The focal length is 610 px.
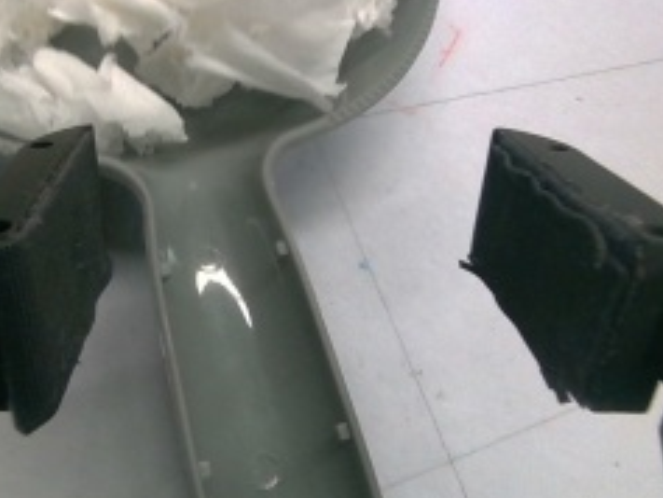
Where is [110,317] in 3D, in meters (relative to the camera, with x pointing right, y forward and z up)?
(-0.049, 0.130, -0.015)

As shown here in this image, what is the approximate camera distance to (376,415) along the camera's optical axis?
5.56 inches

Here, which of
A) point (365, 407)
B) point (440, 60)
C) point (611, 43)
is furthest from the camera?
point (611, 43)

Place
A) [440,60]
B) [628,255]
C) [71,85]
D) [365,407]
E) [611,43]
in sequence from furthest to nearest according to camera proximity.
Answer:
[611,43], [440,60], [365,407], [71,85], [628,255]

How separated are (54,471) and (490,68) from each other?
0.546 ft

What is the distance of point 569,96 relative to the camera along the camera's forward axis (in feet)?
0.663

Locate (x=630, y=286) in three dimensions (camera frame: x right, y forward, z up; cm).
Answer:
(3.4, 7.5, -0.4)

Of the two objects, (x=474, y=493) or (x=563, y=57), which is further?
(x=563, y=57)

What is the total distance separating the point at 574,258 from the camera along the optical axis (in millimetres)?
84

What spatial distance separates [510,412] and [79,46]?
12.6 cm

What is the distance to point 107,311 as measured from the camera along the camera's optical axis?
5.15 inches

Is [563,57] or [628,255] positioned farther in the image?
[563,57]

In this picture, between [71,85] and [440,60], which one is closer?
[71,85]

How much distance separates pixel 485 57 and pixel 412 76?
0.029 metres

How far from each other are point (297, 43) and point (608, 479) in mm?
123

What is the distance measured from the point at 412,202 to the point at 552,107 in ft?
0.211

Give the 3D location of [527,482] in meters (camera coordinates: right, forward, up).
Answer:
(0.044, 0.146, -0.053)

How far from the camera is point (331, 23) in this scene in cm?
11.5

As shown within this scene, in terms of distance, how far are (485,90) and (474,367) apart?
8.7cm

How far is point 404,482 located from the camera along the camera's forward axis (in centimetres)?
13.7

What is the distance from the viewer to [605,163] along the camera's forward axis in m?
0.194

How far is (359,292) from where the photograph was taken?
0.152 metres

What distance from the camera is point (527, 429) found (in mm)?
152
